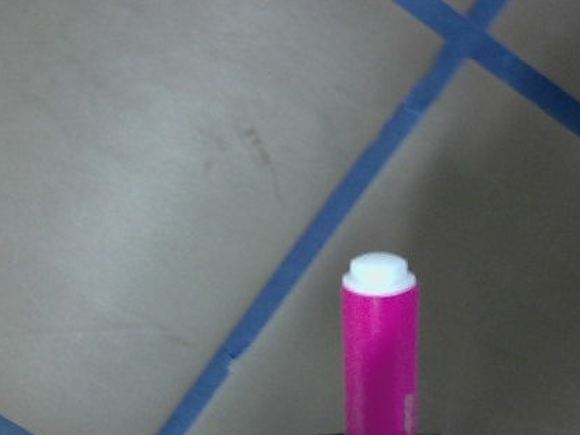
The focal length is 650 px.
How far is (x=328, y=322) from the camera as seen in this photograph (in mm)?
252

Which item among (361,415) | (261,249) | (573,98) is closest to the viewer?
(361,415)

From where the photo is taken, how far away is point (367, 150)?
0.781 feet

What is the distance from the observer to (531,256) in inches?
9.33

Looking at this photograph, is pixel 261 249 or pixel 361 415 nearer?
pixel 361 415

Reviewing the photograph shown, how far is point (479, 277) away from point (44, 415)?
18.5 cm

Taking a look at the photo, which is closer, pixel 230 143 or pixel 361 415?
pixel 361 415

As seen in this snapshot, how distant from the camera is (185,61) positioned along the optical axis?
24.1cm

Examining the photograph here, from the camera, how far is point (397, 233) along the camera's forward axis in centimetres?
24.2

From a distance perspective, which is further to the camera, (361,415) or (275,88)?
(275,88)

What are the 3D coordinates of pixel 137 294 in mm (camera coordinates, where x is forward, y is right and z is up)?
(259, -59, -30)

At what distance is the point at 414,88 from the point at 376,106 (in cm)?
1.5

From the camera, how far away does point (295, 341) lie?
0.837 feet

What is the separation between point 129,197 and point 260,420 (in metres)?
0.103

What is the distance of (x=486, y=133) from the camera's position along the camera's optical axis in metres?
0.231

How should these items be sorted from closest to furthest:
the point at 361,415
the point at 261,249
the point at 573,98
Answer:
the point at 361,415 → the point at 573,98 → the point at 261,249

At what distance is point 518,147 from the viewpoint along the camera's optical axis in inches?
9.06

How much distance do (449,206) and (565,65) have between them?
62 millimetres

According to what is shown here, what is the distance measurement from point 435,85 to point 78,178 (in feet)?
0.451

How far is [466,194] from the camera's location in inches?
9.27

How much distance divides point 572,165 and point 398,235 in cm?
6.6

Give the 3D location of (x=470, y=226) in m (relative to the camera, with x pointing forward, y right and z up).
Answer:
(0.237, 0.066, -0.003)

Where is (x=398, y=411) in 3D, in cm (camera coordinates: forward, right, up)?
(14.5, 2.4, -4.4)
